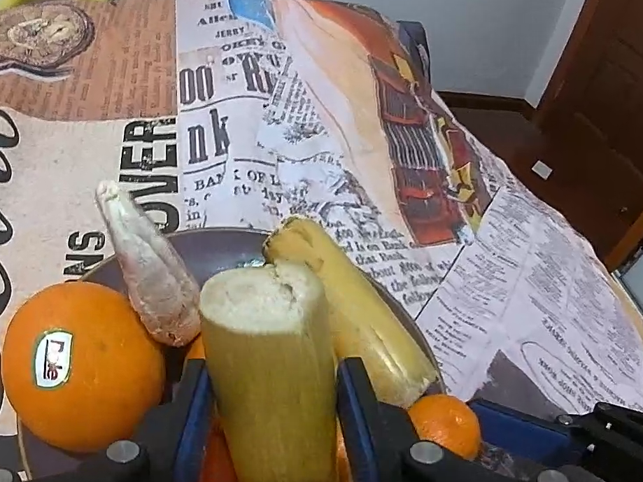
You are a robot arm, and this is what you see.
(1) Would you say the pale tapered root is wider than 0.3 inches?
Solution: yes
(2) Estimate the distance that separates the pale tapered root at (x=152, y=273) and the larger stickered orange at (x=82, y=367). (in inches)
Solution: 1.6 inches
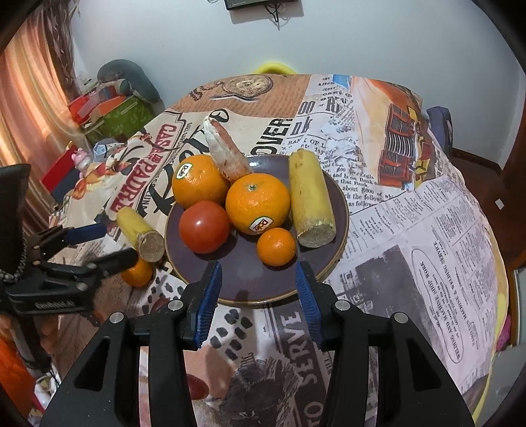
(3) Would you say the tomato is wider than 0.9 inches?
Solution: yes
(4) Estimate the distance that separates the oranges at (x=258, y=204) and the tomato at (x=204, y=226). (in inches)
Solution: 2.0 inches
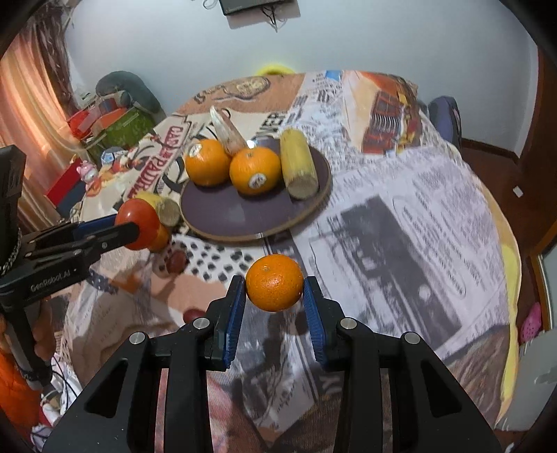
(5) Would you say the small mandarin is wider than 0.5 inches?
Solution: yes
